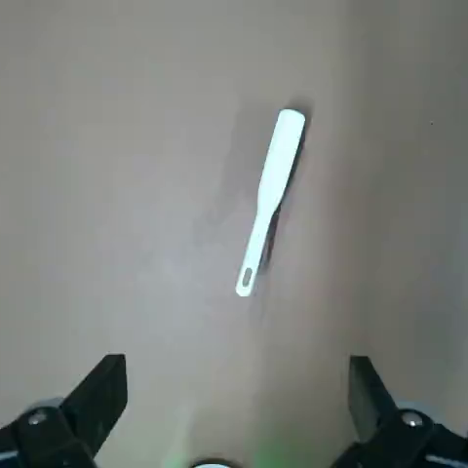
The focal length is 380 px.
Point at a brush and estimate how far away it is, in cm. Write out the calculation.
Pixel: (270, 200)
Edge pixels: (239, 294), (294, 110)
Span in pixels = √((294 − 239)² + (294 − 110)²) = 192 px
Real span ≈ 27.6 cm
Distance from the camera = focal length × real span ÷ span in pixels = 380 × 27.6 ÷ 192 = 54.6 cm
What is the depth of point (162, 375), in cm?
65.9
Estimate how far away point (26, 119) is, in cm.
59.4
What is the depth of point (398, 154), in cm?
58.5
